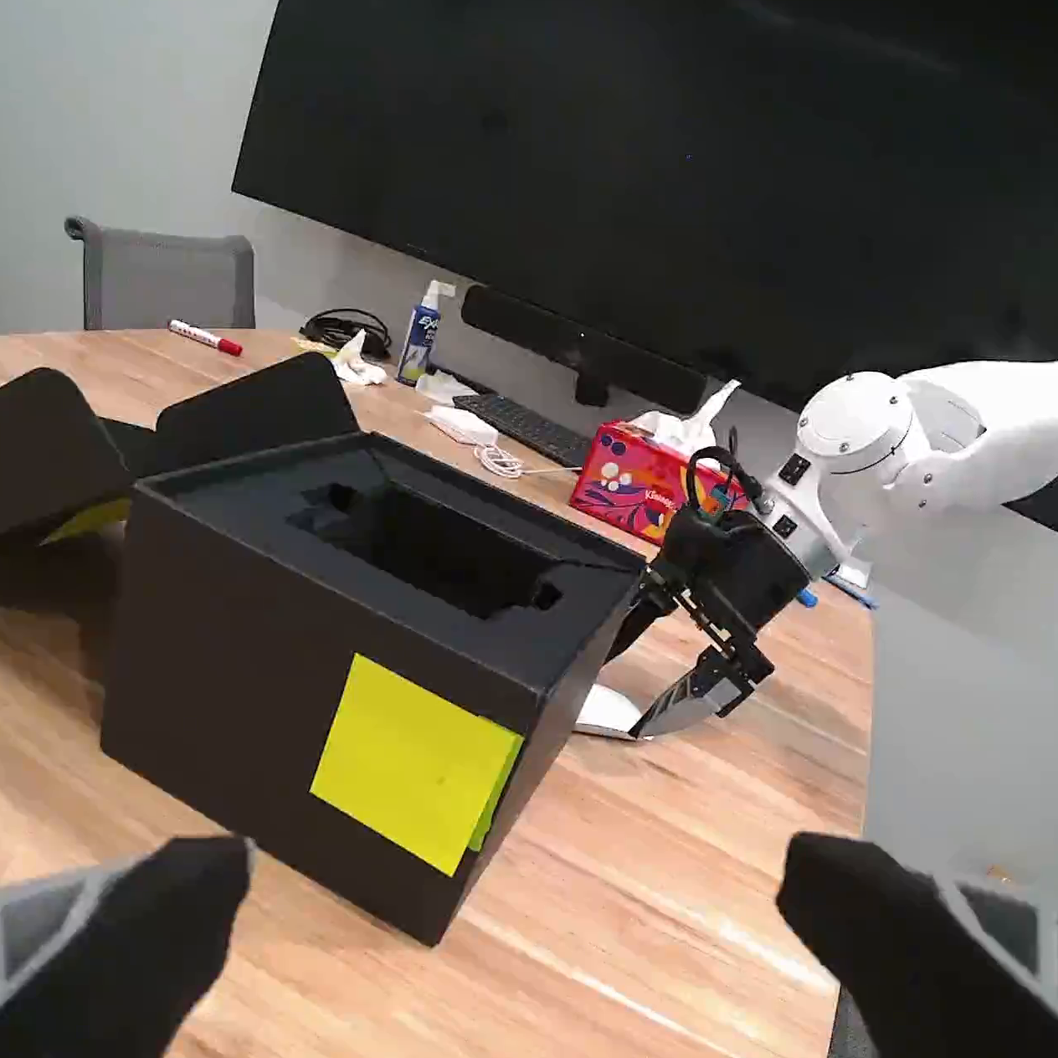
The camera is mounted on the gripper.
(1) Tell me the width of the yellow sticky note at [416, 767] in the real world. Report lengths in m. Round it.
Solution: That'd be about 0.08 meters.
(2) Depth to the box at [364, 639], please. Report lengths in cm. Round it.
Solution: 34 centimeters from the camera.
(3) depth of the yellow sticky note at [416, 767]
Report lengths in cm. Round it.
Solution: Estimated at 35 centimeters.
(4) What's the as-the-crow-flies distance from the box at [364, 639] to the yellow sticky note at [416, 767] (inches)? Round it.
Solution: About 2 inches, straight-line.
